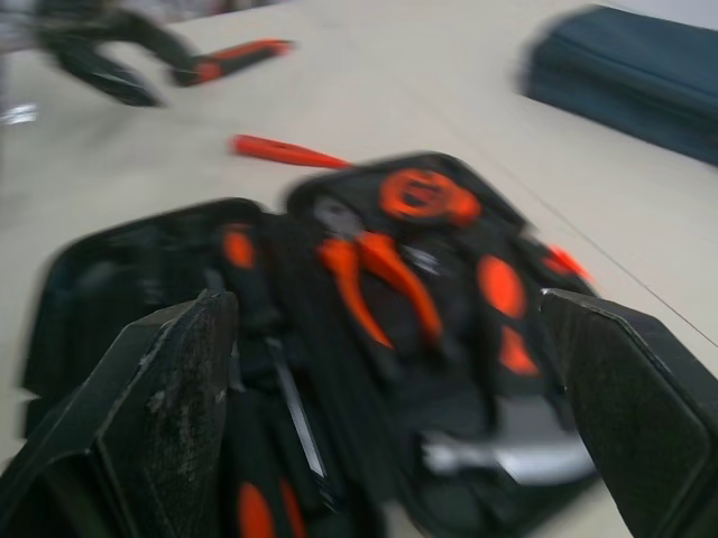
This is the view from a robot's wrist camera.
Operator: Pixel x=606, y=365: less than 0.031 m from camera? Answer yes or no.
Robot: no
Operator: How far does pixel x=467, y=365 lie from the point of view of this shot in meters?
Robot: It's roughly 0.232 m from the lens.
Operator: depth from camera for pixel x=512, y=521
Use meters.
Robot: 0.184 m.
Operator: Compute the depth of pixel x=305, y=407 in camera coordinates. Use meters.
Robot: Around 0.217 m.
Operator: Range to pixel x=189, y=233 in meters?
Robot: I'd say 0.295 m.
Operator: From the camera, how far is pixel x=131, y=343 in meters?
Robot: It's 0.066 m away.
